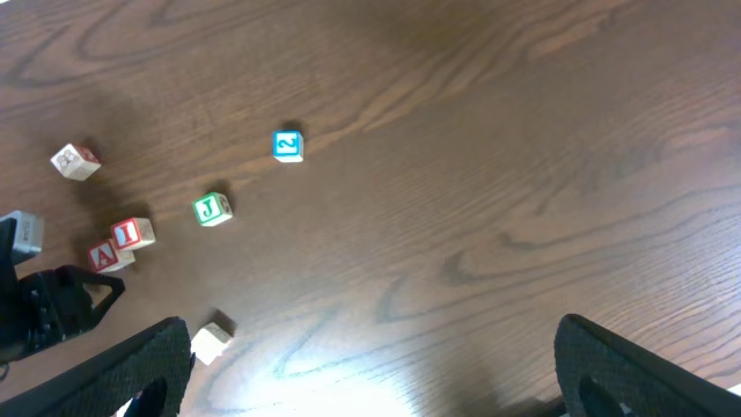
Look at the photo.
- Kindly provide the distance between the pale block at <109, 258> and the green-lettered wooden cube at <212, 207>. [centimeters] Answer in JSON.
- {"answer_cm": 13.3}
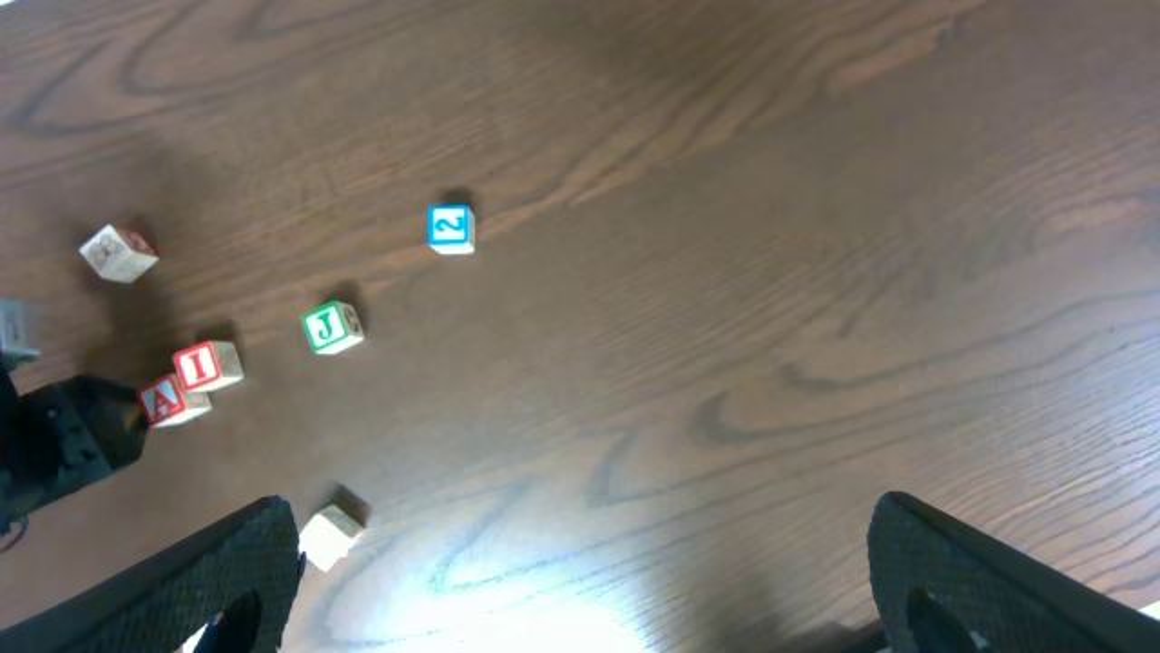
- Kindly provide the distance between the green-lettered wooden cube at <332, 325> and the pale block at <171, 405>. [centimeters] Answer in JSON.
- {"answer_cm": 13.3}
